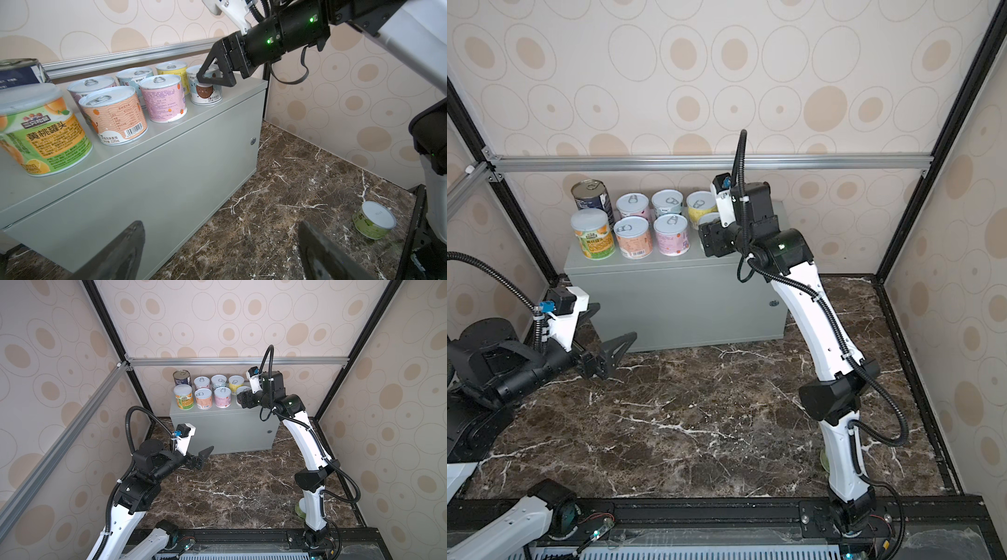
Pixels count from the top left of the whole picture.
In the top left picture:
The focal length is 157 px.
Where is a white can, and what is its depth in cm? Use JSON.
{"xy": [206, 94], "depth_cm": 32.5}
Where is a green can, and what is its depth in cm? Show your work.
Pixel: (372, 222)
Edges: (362, 234), (385, 207)
Size in pixels = sqrt((385 - 362)^2 + (234 - 207)^2) = 35 px
True size ≈ 9.8 cm
Distance = focal length * true size / size in pixels = 157 * 9.8 / 35 = 44.0 cm
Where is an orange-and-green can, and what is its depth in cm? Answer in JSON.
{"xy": [46, 135], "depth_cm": 18.0}
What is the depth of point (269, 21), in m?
0.23
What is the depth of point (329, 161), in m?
0.68
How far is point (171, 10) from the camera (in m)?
0.49
